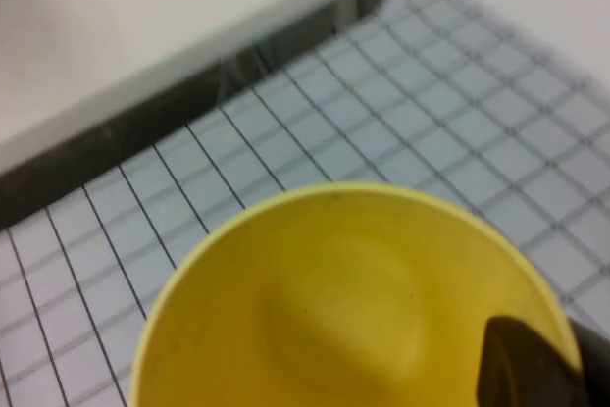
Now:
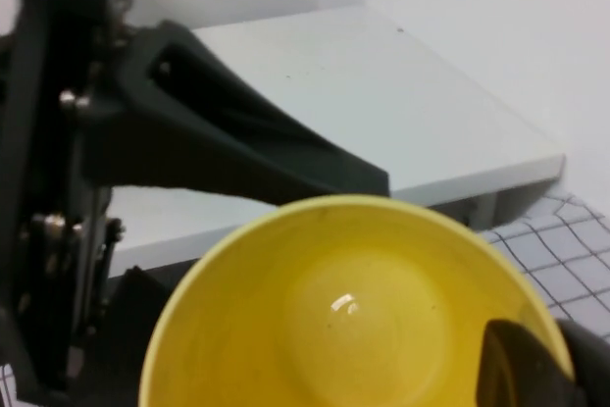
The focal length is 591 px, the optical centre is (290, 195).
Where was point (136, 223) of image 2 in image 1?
out of view
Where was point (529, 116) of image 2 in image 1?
out of view
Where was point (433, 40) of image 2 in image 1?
out of view
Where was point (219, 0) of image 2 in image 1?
out of view
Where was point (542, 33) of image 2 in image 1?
out of view
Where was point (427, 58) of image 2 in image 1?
out of view
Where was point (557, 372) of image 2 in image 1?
on the gripper
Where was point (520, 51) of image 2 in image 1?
out of view
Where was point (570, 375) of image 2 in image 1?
on the gripper
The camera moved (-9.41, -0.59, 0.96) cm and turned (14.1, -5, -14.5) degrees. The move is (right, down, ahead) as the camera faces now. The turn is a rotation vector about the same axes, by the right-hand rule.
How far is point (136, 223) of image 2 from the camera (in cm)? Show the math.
Same point in image 1: out of view, so can't triangulate
Depth: about 53.4 cm
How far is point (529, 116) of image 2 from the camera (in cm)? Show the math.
Same point in image 1: out of view, so can't triangulate
Depth: about 63.0 cm
